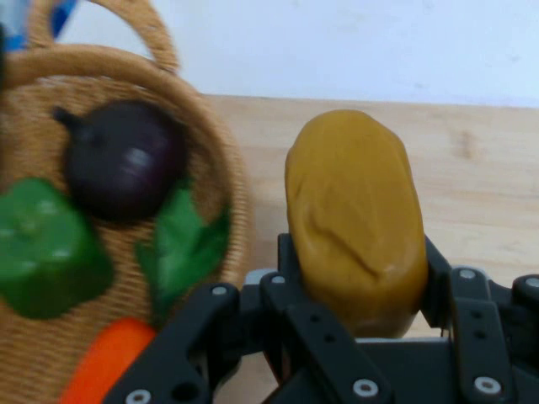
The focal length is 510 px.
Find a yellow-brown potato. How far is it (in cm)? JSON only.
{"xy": [356, 222], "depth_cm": 16.1}
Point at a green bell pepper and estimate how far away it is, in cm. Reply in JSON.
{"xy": [55, 261], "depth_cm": 27.5}
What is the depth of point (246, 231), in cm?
27.1
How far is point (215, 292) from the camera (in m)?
0.14
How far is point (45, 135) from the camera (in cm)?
38.0
